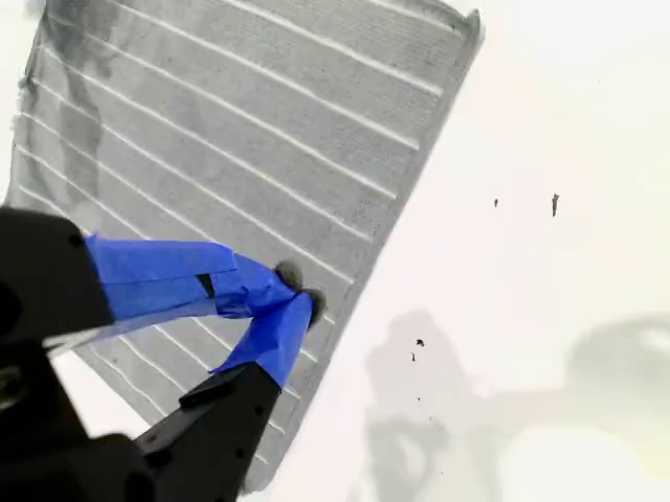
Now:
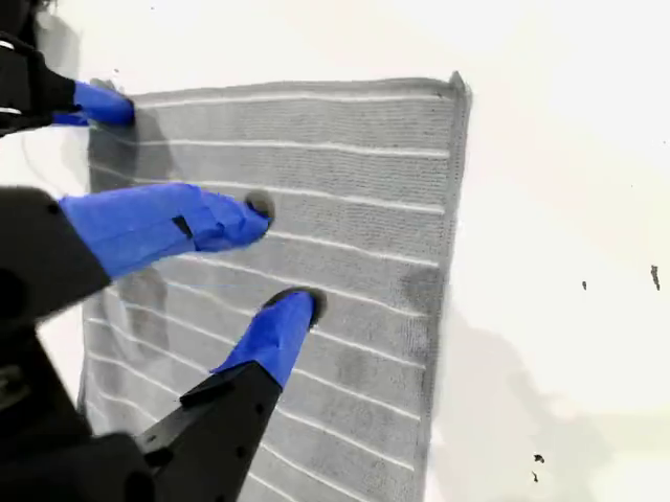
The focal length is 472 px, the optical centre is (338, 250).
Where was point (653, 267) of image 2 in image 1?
[555, 195]
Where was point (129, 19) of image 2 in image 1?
out of view
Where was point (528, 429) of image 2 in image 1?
[417, 319]
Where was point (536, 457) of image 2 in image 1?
[418, 341]
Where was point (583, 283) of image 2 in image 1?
[495, 201]
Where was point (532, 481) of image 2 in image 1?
[410, 362]
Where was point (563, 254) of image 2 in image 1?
[487, 173]
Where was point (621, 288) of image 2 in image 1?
[525, 211]
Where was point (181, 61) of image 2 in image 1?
out of view
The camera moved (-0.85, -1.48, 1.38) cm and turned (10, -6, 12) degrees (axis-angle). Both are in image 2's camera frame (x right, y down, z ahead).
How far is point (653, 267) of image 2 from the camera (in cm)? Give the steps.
Match in image 1: (555, 195)
Lens distortion: small
Corrected for the turn = (555, 195) rotated by (-10, 6, -12) degrees = (606, 225)
Disparity in x = 606 − 653 = -47 px
Pixels from centre = 606 − 338 = 268 px
Depth = (focal length × move right − pixels from centre × move ahead) / disparity = (472 × (-0.85) − 268 × 1.38) / (-47) = (-401.2 − 369.84) / (-47) = -771.04 / (-47) = 16.4 cm
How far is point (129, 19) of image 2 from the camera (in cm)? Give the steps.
Match in image 1: out of view, so can't triangulate
Depth by eye ≈ 35.7 cm
